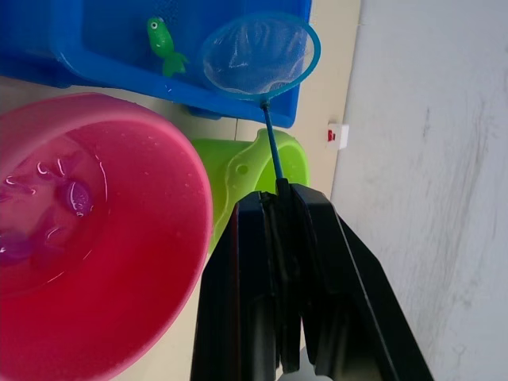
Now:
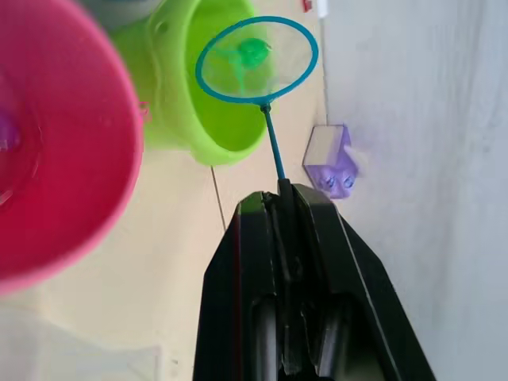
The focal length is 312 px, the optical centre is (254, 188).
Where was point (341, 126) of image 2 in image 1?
hidden
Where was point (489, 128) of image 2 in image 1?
[472, 284]
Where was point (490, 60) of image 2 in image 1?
[478, 224]
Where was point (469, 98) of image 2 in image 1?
[456, 251]
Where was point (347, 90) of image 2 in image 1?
[347, 212]
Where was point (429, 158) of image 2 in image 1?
[413, 296]
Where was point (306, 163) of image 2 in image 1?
hidden
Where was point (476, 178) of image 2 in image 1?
[455, 330]
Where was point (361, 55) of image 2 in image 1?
[366, 185]
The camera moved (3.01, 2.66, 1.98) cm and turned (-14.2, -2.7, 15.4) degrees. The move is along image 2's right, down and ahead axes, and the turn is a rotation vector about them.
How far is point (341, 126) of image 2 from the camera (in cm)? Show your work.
Same point in image 1: hidden, so can't triangulate
Depth: about 58.1 cm
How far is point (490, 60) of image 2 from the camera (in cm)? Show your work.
Same point in image 1: (478, 224)
Lens distortion: too large to triangulate
Depth: about 50.1 cm
